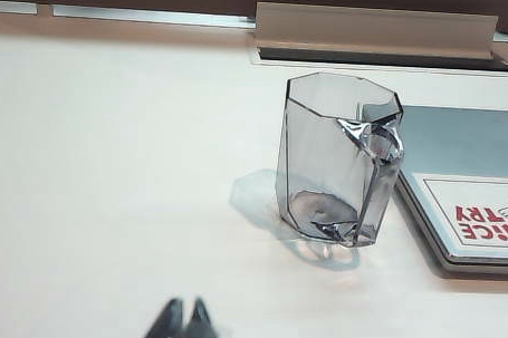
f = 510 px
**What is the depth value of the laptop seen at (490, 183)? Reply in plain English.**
The estimated depth of the laptop seen at (490, 183) from the camera is 16.2in.

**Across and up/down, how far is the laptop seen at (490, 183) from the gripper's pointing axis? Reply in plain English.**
To line the gripper up with the laptop seen at (490, 183) in its own frame, it should move 8.4in right and 6.7in down.

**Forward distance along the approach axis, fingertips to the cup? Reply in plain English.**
The cup lies ahead of the gripper tips, along the gripper axis, by 7.8in.

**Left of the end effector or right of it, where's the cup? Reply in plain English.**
The cup lies to the gripper's right.

